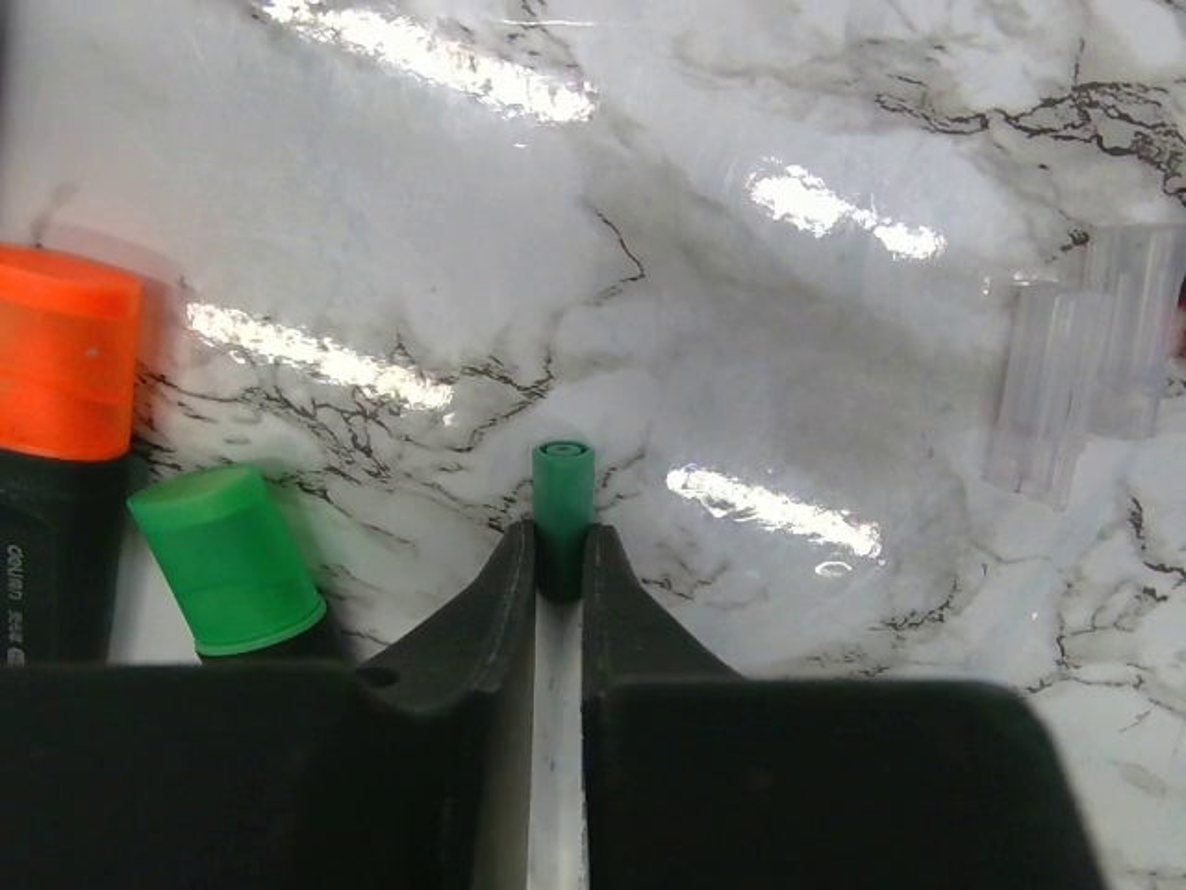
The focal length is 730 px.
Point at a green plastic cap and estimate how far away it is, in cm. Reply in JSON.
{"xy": [212, 523], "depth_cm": 13.1}
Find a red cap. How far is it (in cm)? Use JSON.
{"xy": [67, 306], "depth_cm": 11.7}
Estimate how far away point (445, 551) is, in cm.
15.2
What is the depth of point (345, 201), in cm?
12.8
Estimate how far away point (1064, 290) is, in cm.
13.5
